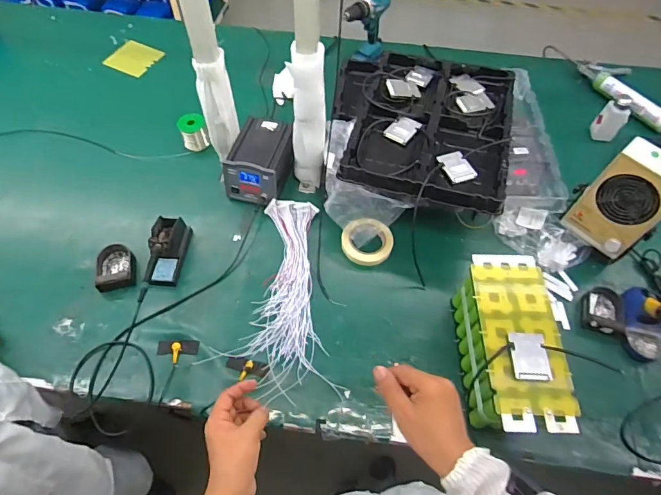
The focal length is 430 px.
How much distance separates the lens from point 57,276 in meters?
0.911

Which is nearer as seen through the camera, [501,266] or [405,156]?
[501,266]

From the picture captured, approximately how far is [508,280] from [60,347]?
86.8 cm

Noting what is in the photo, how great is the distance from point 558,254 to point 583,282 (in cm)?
9.6

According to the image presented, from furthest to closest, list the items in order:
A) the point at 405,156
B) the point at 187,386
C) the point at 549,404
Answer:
the point at 405,156 > the point at 187,386 > the point at 549,404

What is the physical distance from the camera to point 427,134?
3.182 feet

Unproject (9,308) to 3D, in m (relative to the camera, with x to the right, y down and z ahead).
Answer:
(-0.659, 0.126, 0.884)

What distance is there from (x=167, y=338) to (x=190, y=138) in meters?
0.519

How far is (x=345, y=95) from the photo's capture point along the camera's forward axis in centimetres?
119.8

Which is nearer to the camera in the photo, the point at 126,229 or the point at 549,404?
the point at 549,404

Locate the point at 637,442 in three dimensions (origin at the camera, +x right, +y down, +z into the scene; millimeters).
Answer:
(568, 361, 796)

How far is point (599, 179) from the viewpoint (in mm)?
878

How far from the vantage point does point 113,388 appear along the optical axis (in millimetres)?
804

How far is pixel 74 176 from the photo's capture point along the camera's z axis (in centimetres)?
113.0

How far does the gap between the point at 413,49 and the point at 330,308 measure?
87.2 cm

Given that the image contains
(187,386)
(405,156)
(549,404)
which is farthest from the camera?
(405,156)

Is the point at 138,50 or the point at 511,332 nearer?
the point at 511,332

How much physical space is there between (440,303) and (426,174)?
276 mm

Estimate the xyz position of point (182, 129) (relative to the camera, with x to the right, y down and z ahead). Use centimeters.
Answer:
(-37.2, -29.6, 108.3)

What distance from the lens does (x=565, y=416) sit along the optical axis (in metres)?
0.677

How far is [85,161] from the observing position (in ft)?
3.798

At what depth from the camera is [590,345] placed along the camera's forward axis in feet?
2.885

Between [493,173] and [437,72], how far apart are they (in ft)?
1.075
